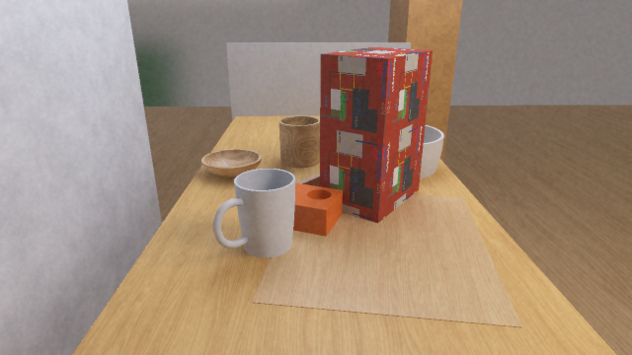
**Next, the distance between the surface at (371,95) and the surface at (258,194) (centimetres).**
21.0

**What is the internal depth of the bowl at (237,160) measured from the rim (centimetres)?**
2.9

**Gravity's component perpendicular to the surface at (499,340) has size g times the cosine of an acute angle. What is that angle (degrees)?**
0

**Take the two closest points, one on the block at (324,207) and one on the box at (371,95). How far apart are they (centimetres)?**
0.6

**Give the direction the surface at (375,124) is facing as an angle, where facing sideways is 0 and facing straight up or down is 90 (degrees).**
0

